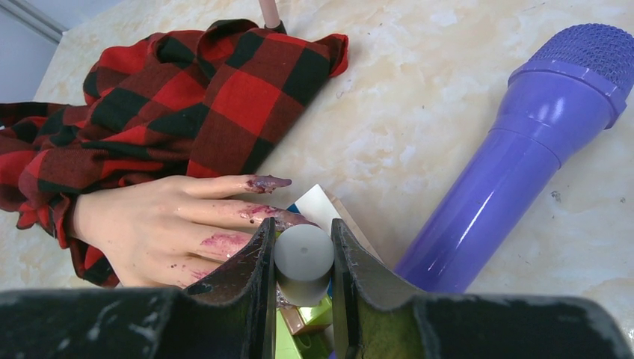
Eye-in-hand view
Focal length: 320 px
> Next: the nails at <271, 182> or the stubby white brush cap at <303, 258>, which is closer to the camera?
When the nails at <271, 182> and the stubby white brush cap at <303, 258> are compared by distance to the camera, the closer is the stubby white brush cap.
> Next: the white card at <318, 203> or the spot at <554, 123>, which is closer to the camera?
When the white card at <318, 203> and the spot at <554, 123> are compared by distance to the camera, the closer is the spot at <554, 123>.
> Next: the purple toy microphone at <516, 164> or the spot at <354, 299>, which is closer to the camera?
When the purple toy microphone at <516, 164> and the spot at <354, 299> are compared by distance to the camera, the closer is the spot at <354, 299>.
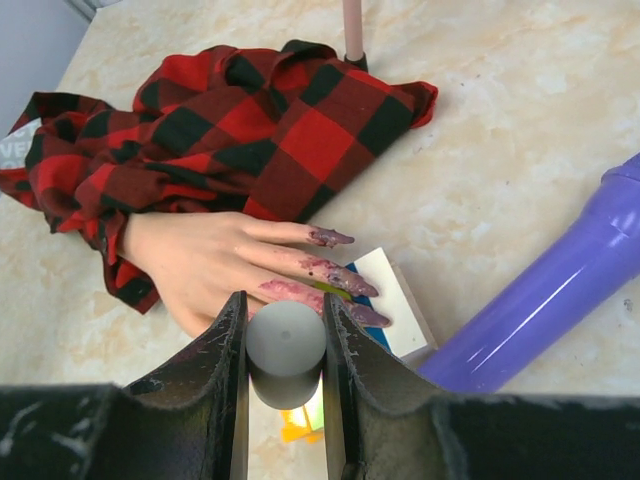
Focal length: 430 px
> Next: the white block at <393, 290> or the plaid sleeve at <210, 131>, which is closer to the camera?
When the white block at <393, 290> and the plaid sleeve at <210, 131> are compared by distance to the camera, the closer is the white block.
> Next: the nails at <349, 281> or the bench at <530, 120>, which is closer to the camera?
When the nails at <349, 281> and the bench at <530, 120> are compared by distance to the camera, the closer is the nails.
> Next: the purple toy microphone at <599, 271> or the spot at <223, 290>, which is closer to the camera?
When the purple toy microphone at <599, 271> and the spot at <223, 290> are compared by distance to the camera, the closer is the purple toy microphone at <599, 271>.
